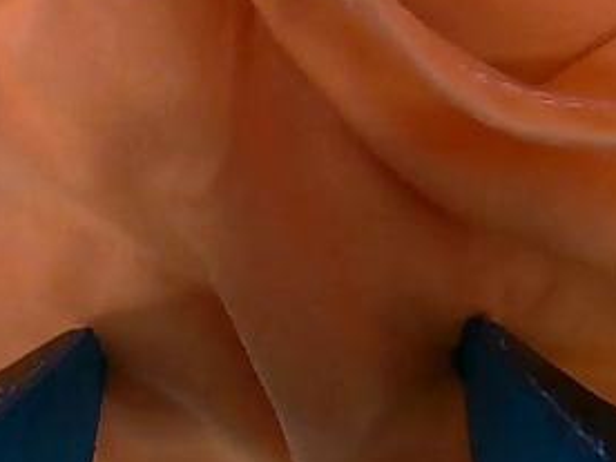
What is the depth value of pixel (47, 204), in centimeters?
It's 14.4 cm away.

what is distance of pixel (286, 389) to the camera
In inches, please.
The camera is 5.7 in from pixel (286, 389).

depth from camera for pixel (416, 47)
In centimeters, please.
I'd say 13.0 cm.

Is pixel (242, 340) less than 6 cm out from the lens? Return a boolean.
False

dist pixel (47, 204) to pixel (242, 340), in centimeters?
That's roughly 3.9 cm.

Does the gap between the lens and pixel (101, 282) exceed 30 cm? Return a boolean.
False

